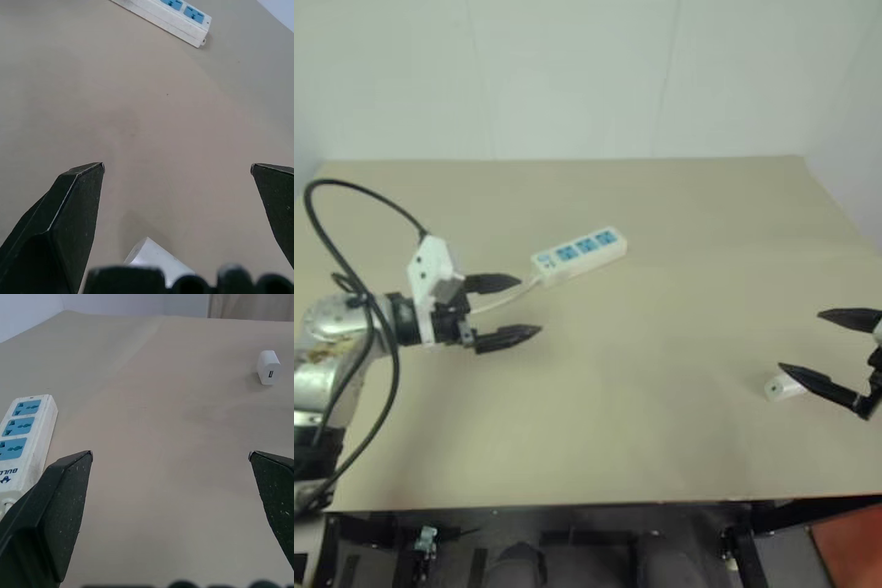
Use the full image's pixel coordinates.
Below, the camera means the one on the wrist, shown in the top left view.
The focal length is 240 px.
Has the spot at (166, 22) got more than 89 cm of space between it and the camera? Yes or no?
no
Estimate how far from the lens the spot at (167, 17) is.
The depth is 37.3 cm.
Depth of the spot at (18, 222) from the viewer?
6.3 cm, roughly.
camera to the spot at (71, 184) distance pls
7.3 cm from the camera.
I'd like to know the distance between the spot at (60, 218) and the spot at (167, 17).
About 38.4 cm.
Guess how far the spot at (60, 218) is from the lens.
Roughly 6.3 cm.
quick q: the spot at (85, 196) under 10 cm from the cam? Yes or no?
yes
